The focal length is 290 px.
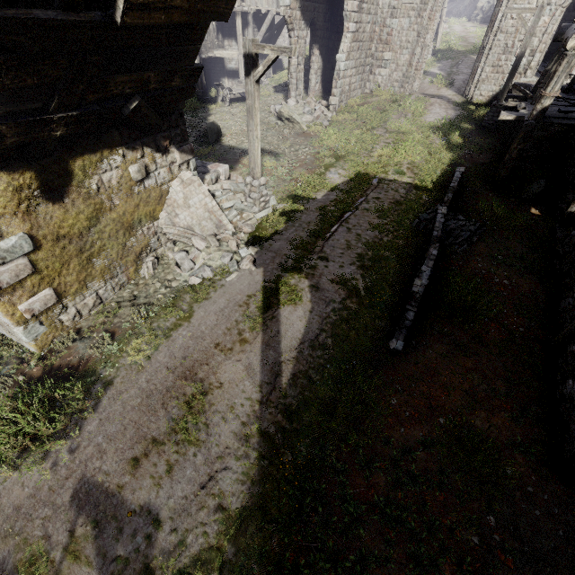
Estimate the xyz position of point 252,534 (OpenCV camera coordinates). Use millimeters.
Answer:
(-504, 3592, 4188)

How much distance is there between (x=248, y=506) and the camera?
14.5 ft

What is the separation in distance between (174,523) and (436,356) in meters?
5.71

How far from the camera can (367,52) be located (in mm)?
18984

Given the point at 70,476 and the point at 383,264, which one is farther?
the point at 383,264

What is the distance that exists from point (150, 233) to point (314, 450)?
22.7 ft

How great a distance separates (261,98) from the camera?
22.0 metres

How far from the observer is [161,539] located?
4121mm

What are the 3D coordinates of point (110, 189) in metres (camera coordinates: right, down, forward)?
(-4.11, -2.29, 6.69)

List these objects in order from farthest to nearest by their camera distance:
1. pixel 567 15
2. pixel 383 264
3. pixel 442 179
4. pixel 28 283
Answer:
1. pixel 567 15
2. pixel 442 179
3. pixel 383 264
4. pixel 28 283

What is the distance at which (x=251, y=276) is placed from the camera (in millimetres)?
7918

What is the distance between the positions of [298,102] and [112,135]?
1446 cm

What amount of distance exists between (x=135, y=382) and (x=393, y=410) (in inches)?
203

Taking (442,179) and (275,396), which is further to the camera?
(442,179)

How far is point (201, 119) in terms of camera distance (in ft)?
62.4

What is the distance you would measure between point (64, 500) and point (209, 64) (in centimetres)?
3289

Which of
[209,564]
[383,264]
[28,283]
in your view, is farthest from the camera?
[383,264]

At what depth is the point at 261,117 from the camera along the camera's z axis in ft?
60.2

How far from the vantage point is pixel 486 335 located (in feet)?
21.8

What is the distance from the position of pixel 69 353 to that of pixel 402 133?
16.9m

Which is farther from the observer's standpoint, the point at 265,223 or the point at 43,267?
the point at 265,223

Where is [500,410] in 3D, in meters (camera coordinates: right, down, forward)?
(4.07, 2.34, 5.48)

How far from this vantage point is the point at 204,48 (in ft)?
75.2
